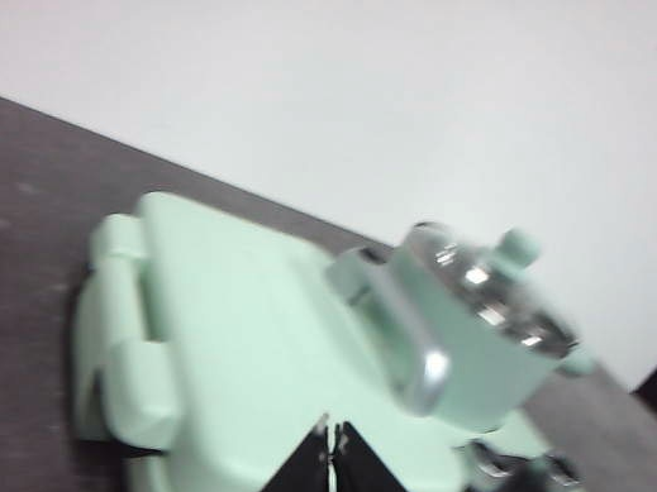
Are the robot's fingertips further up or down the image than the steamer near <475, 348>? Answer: The robot's fingertips are further down in the image.
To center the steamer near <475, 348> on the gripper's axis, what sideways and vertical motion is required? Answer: It's 98 millimetres right and 97 millimetres down in the gripper's frame.
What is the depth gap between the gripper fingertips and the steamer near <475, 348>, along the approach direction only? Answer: Estimated 258 millimetres.
